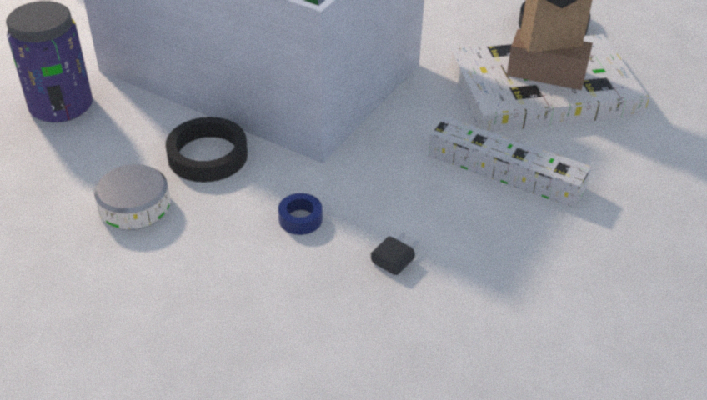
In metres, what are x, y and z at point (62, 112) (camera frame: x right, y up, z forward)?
(-0.382, 0.115, 1.165)

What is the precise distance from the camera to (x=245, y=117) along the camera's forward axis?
1158 mm

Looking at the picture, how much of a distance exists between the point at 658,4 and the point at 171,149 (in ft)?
2.71

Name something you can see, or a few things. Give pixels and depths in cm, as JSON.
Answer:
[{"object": "box", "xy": [509, 162], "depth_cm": 108.1}, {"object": "plug", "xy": [393, 254], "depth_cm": 98.6}]

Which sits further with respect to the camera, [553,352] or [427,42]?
[427,42]

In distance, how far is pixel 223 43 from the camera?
109.6 cm

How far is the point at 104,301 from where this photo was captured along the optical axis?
0.96 meters

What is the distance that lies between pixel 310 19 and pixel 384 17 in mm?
164

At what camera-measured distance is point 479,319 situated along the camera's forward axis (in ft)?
3.10

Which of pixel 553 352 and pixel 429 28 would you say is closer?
pixel 553 352

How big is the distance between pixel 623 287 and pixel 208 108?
57.6 cm

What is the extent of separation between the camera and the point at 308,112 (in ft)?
3.57

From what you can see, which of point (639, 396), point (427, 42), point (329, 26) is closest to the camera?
point (639, 396)

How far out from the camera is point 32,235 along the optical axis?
1.03 meters

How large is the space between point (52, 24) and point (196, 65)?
18.2cm

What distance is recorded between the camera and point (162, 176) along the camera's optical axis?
1.05 metres

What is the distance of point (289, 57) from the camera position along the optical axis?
41.25 inches

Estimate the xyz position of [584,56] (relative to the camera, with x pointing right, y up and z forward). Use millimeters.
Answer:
(307, 191, 1177)
